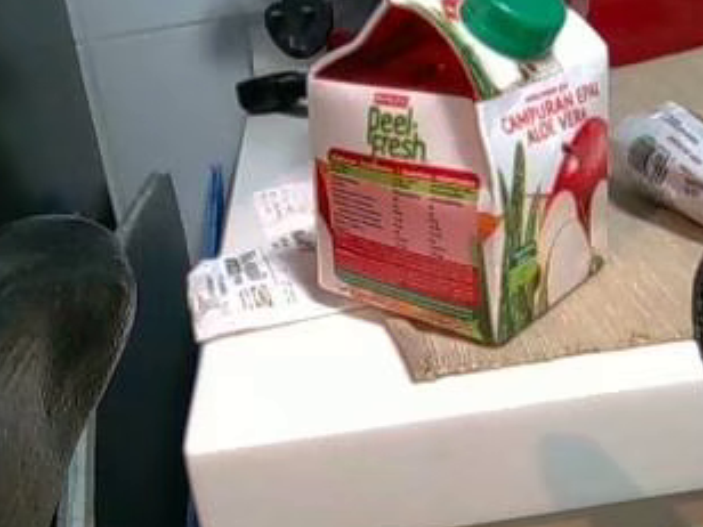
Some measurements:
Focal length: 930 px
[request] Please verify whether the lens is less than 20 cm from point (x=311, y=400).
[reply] No.
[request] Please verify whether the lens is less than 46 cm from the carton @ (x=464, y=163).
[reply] Yes.
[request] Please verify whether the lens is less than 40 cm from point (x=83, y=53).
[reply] No.
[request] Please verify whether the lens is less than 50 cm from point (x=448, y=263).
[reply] Yes.
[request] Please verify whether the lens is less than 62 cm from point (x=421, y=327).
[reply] Yes.
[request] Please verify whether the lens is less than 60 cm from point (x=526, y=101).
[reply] Yes.
